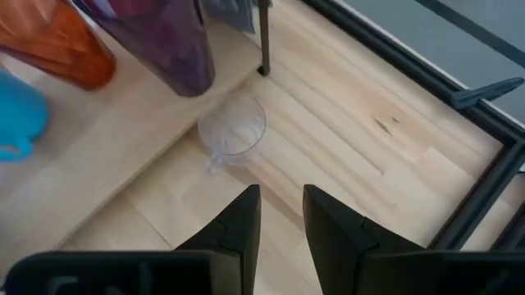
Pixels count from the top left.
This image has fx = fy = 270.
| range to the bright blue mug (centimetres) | 30.6 |
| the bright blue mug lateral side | left |
